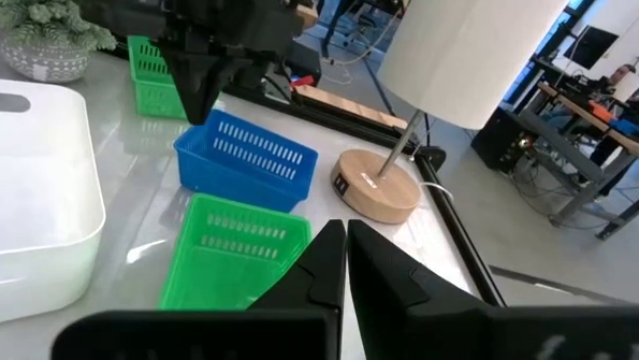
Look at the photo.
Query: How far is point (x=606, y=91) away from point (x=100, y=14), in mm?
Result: 4352 mm.
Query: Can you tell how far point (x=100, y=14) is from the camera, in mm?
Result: 208 mm.
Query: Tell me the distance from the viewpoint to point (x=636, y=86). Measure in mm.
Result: 3197 mm.
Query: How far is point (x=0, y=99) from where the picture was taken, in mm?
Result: 314 mm.
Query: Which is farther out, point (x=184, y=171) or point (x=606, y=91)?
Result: Point (x=606, y=91).
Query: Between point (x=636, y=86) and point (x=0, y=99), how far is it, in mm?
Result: 4383 mm.
